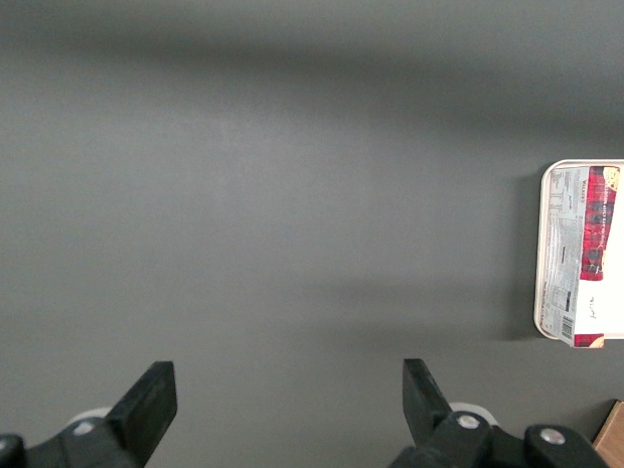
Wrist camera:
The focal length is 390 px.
The spot at pixel 331,246 lies at roughly 57 cm from the camera.
The distance between the lens and the spot at pixel 446,244 is 57 cm.
Looking at the spot at pixel 501,188 and the spot at pixel 412,451, the camera sits closer to the spot at pixel 412,451.
From where the picture was taken, the spot at pixel 282,174 is about 56 cm away.
In camera coordinates, the spot at pixel 524,183 has a depth of 56 cm.
Along the camera's viewing axis, the spot at pixel 165,444 is 63 cm out.
Between the spot at pixel 524,183 and the spot at pixel 446,244, the distance is 14 cm.
